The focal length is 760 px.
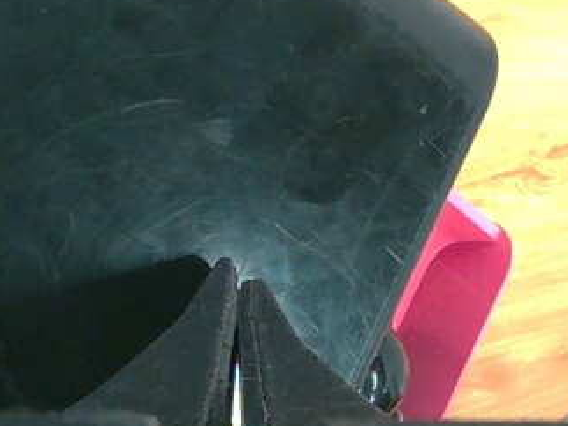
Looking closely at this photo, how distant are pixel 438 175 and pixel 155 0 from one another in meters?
0.07

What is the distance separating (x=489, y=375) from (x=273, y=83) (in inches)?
11.56

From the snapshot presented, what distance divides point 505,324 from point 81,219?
320mm

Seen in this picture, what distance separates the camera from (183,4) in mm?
153

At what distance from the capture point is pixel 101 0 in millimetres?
145

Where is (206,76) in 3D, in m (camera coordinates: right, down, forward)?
(-0.016, -0.028, 0.154)

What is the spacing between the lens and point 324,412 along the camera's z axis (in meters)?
0.08

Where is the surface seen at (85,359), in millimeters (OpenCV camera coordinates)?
(-37, 27, 140)

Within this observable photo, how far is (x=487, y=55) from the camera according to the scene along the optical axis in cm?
18.6

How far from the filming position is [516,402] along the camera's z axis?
0.41 metres

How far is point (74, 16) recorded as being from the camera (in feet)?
0.47

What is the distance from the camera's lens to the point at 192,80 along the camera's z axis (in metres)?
0.15

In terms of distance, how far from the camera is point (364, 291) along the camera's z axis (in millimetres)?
166

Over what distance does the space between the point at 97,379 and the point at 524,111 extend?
1.132ft

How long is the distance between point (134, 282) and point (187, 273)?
0.01 meters

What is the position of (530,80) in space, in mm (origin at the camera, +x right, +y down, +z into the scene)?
(138, -75, 432)

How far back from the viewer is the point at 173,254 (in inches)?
5.84

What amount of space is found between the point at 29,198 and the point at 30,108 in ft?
0.06
